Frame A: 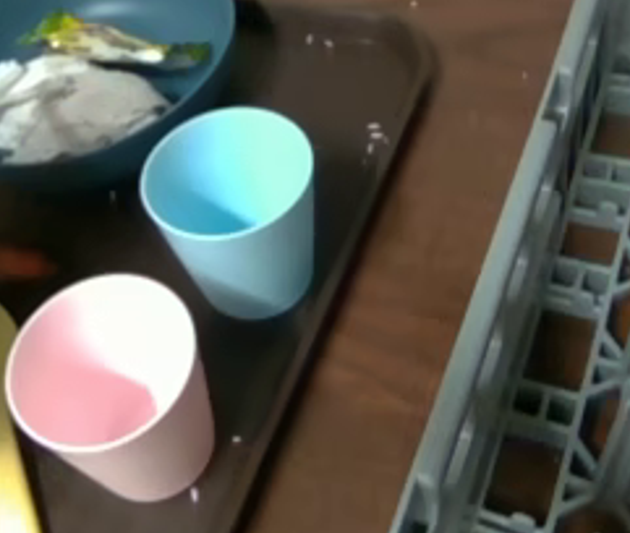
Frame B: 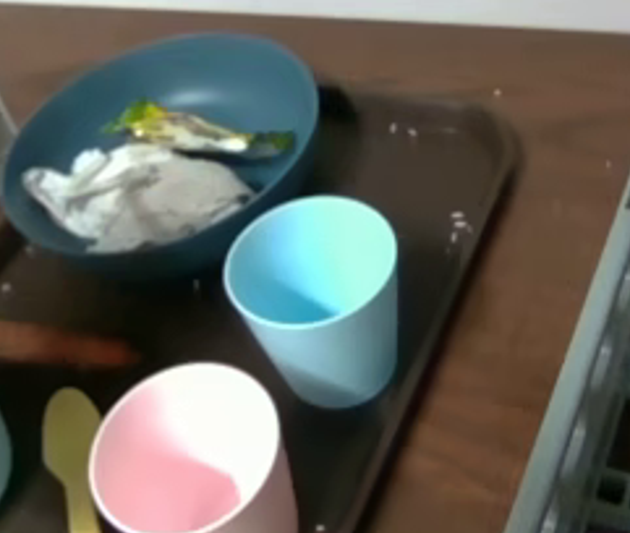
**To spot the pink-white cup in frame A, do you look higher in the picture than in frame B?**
yes

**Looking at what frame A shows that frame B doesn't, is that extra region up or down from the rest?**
down

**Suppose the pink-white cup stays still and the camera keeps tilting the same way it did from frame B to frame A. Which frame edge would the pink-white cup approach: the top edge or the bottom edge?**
the top edge

